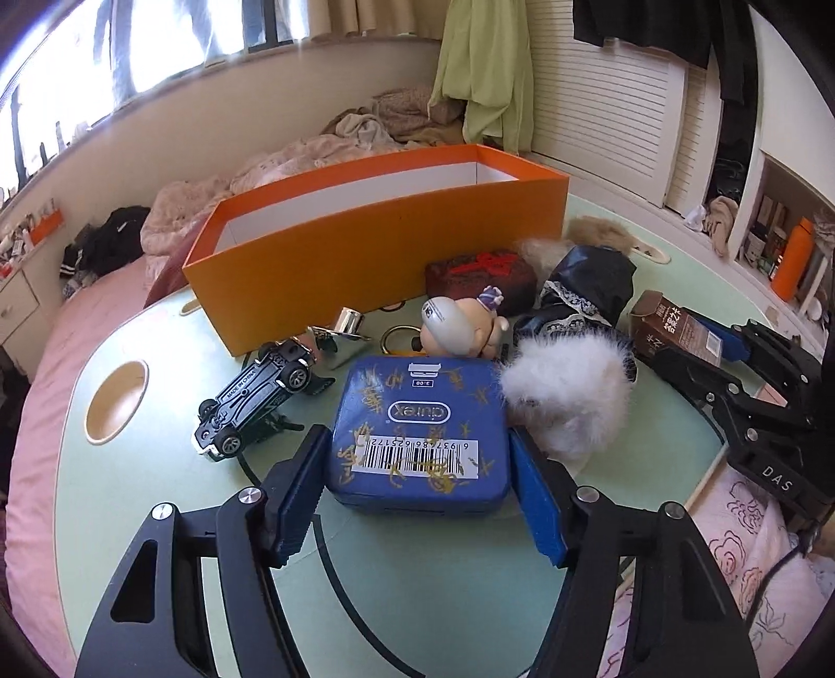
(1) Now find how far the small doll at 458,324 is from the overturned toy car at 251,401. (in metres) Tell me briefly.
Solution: 0.095m or so.
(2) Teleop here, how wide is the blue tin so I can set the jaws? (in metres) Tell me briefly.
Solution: Roughly 0.059m.
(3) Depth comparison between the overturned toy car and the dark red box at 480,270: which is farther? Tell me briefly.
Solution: The dark red box is more distant.
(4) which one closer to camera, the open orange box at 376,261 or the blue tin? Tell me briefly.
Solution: It looks like the blue tin is nearer.
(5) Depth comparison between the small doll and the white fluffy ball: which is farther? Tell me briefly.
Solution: Looks like the small doll.
